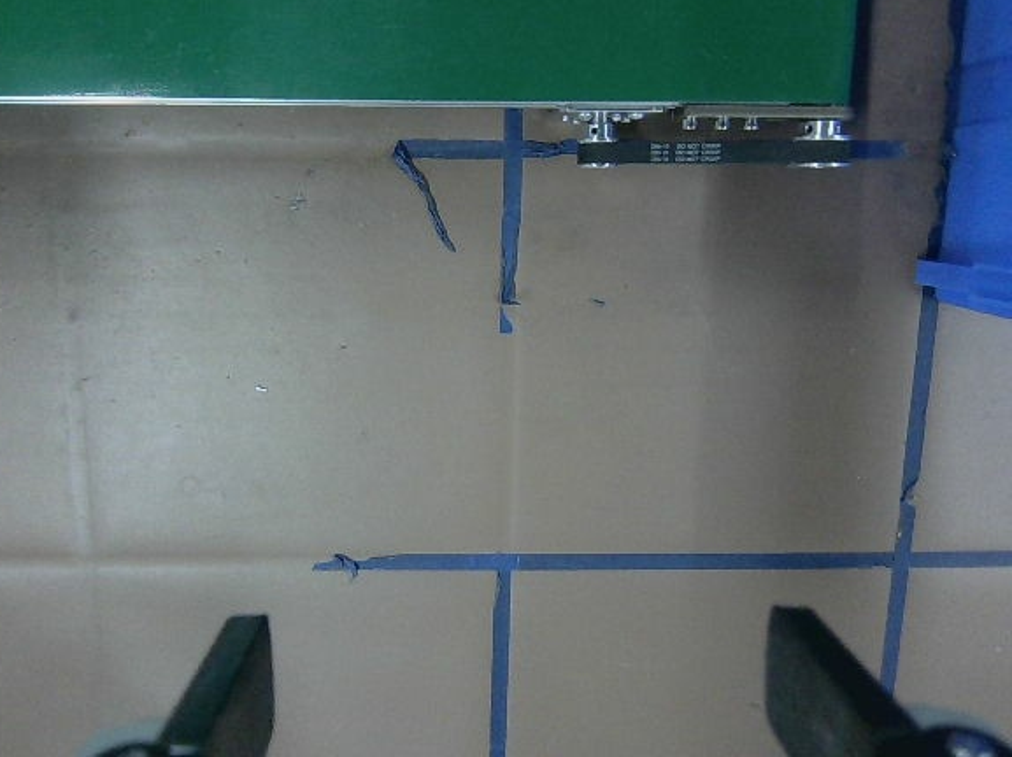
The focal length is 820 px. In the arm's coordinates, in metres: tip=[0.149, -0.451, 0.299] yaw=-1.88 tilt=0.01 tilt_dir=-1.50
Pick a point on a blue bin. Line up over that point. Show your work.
Blue bin: at (970, 274)
Spot straight below the gripper: (469, 381)
Offset right in the picture: about 0.248 m
Offset up in the picture: about 0.057 m
Picture right, in the arm's axes = (cos(yaw), sin(yaw)) = (cos(-1.88), sin(-1.88)) = (-0.304, -0.953)
Picture up, in the arm's axes = (-sin(yaw), cos(yaw)) = (0.953, -0.304)
Move = offset right * picture right + offset up * picture up = 0.248 * (-0.304, -0.953) + 0.057 * (0.953, -0.304) = (-0.021, -0.254) m
New position = tip + move = (0.149, -0.451) + (-0.021, -0.254) = (0.128, -0.705) m
Distance to move = sqrt((-0.021)^2 + (-0.254)^2) = 0.255 m
Lined up to begin with (within 0.02 m)? 0.255 >= 0.02, so no
